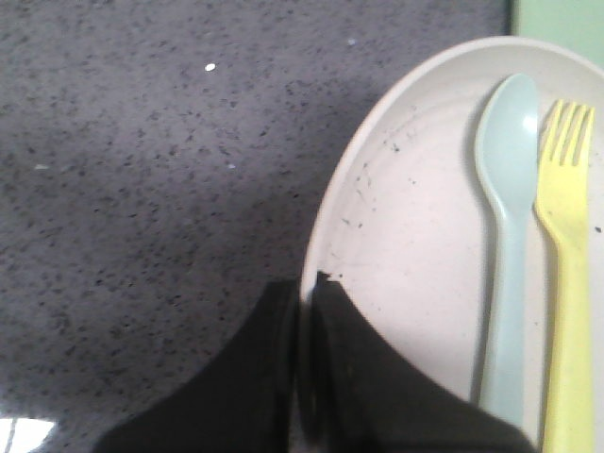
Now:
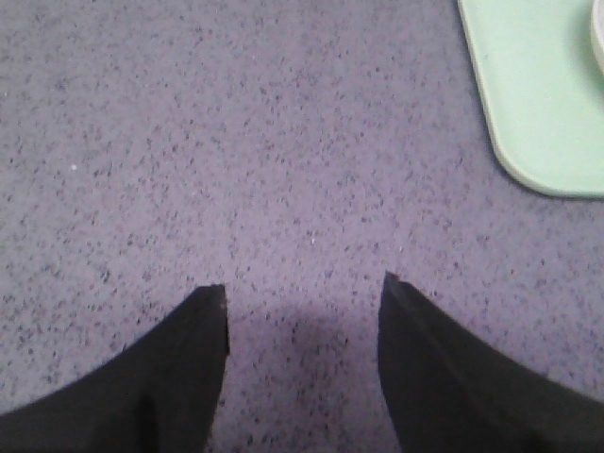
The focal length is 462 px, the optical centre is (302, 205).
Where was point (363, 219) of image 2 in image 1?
hidden
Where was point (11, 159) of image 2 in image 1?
out of view
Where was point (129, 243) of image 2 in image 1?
[101, 279]
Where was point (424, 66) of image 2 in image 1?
hidden
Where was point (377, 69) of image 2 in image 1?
hidden
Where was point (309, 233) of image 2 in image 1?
hidden
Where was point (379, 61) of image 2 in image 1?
hidden
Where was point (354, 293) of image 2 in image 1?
hidden
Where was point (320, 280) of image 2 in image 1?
hidden
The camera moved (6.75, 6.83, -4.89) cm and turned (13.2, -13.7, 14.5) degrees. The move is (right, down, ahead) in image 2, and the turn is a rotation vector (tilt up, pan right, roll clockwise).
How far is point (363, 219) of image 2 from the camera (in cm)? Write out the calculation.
Same point in image 1: hidden, so can't triangulate
Depth by eye ≈ 25.2 cm
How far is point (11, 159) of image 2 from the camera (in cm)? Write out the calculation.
Same point in image 1: out of view, so can't triangulate
Depth by eye ≈ 25.6 cm
